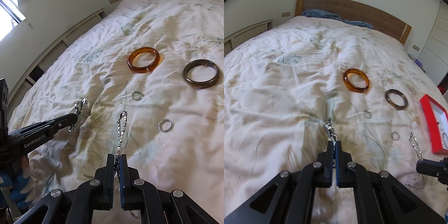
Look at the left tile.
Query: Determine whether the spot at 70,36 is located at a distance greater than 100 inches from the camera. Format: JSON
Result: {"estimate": false}
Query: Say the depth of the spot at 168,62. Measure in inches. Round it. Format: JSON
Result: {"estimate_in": 9}
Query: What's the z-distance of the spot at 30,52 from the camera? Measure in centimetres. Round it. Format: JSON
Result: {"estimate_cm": 106}
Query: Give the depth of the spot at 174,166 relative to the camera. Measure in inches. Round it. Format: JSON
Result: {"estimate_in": 5}
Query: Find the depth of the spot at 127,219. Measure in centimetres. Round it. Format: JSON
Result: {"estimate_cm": 11}
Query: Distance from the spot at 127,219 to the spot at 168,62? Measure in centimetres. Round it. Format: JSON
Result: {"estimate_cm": 28}
